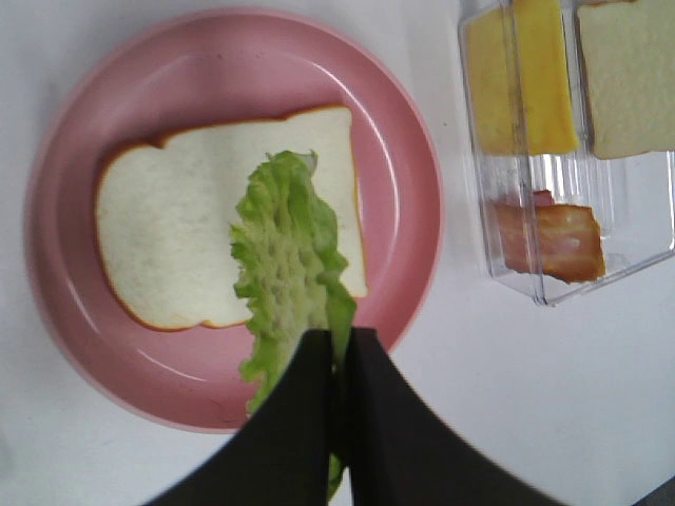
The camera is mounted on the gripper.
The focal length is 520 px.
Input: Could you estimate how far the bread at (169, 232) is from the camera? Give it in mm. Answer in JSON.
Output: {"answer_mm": 243}
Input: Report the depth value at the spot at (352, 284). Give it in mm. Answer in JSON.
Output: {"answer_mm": 289}
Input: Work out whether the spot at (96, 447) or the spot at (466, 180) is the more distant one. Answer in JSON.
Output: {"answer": "spot at (466, 180)"}
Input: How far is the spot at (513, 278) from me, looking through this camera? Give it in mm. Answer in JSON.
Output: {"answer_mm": 338}
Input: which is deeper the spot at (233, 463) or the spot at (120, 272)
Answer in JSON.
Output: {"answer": "spot at (120, 272)"}
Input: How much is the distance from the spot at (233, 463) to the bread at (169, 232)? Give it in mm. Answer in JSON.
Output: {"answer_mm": 189}
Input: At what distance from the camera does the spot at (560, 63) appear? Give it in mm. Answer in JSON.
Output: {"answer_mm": 258}
